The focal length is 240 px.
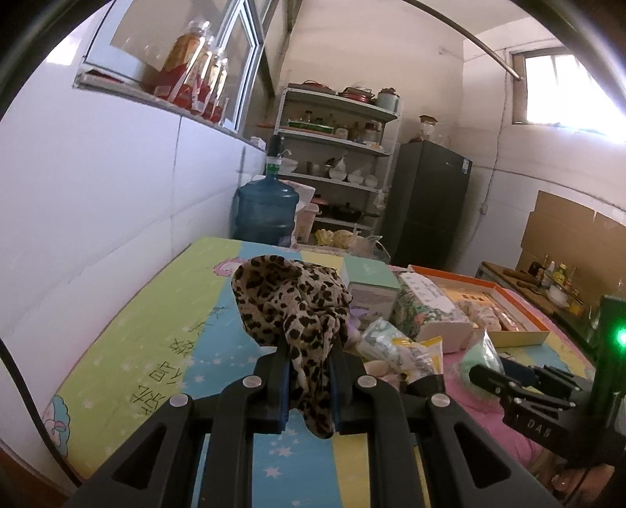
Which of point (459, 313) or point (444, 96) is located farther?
point (444, 96)

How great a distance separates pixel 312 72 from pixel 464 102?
172.6cm

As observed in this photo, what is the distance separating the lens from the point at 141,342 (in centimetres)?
20.0

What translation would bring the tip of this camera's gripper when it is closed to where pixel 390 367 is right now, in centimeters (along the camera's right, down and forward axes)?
(7.6, 5.5, 7.7)

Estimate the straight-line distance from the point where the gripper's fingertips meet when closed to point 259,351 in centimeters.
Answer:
12.4

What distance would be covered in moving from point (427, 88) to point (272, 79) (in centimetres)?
168.0

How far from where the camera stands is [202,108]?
1.181ft

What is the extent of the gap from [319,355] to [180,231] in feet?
1.478

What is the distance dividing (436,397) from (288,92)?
6.981 ft

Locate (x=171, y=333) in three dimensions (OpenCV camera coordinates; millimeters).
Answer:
(-152, 66, 226)

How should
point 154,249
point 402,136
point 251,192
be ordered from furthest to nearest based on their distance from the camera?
point 402,136
point 251,192
point 154,249

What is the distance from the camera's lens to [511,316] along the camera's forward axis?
1.318 feet

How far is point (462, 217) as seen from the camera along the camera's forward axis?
6.518 ft

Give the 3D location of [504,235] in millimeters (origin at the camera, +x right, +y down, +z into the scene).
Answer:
(1579, -309, 1476)

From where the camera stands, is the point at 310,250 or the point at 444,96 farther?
the point at 444,96

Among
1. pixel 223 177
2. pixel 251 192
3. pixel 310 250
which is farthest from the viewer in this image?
pixel 310 250

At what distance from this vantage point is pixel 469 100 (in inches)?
66.59

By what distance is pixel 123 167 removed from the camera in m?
0.204

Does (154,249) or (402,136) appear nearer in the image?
(154,249)

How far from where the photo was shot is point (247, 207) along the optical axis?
93.3 cm

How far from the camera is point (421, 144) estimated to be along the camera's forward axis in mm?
1608

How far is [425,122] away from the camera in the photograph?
5.802 feet

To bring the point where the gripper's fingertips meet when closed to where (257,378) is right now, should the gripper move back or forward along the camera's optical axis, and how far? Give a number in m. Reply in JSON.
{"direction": "back", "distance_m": 0.055}

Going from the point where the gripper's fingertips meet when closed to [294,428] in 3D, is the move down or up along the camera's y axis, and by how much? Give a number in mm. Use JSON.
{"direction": "down", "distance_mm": 88}

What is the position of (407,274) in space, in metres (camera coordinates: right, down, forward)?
(0.150, 0.001, 0.351)

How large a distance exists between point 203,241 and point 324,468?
47.3 centimetres

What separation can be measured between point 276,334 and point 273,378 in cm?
3.5
